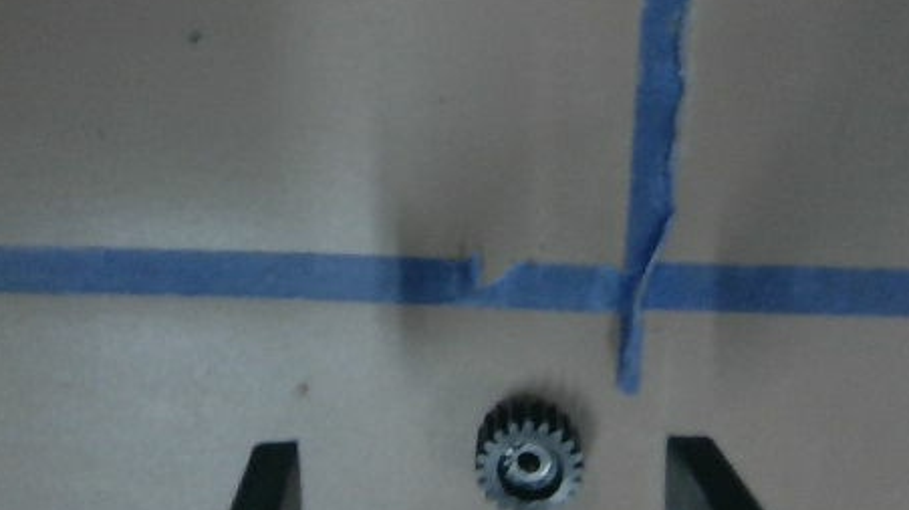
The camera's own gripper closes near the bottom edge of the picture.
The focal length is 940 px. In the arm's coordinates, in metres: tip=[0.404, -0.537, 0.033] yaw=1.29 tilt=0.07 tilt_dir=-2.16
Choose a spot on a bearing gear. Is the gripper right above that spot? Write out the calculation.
Bearing gear: pixel (531, 446)
Going straight down, the gripper lands at: (479, 408)
Error right in the image ≈ 0.011 m
Error up in the image ≈ -0.005 m
Image right, in the arm's axes = (cos(yaw), sin(yaw)) = (cos(1.29), sin(1.29)) = (0.277, 0.961)
Image up, in the arm's axes = (-sin(yaw), cos(yaw)) = (-0.961, 0.277)
Move = error right * image right + error up * image up = 0.011 * (0.277, 0.961) + (-0.005) * (-0.961, 0.277) = (0.008, 0.009) m
Goal = tip + move = (0.404, -0.537) + (0.008, 0.009) = (0.412, -0.528) m
Distance to move = sqrt(0.008^2 + 0.009^2) = 0.012 m
Lined up (within 0.02 m)? 0.012 < 0.02, so yes
